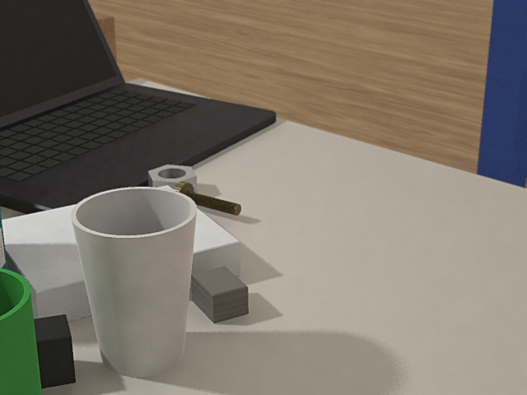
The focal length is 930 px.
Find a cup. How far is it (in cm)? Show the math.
Pixel: (137, 275)
Edges: (133, 187), (133, 376)
Apparent size = 376 - 187 = 189 px
Real size ≈ 11.5 cm
Distance from the camera = focal length · real size / apparent size = 930 · 11.5 / 189 = 56.6 cm
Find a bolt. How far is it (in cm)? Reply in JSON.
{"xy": [207, 200], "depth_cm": 77.0}
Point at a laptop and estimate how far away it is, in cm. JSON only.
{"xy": [91, 113], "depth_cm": 99.2}
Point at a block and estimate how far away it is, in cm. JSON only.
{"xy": [220, 294], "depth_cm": 61.2}
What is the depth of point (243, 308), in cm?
62.5
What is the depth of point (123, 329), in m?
0.544
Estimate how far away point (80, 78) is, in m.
1.050
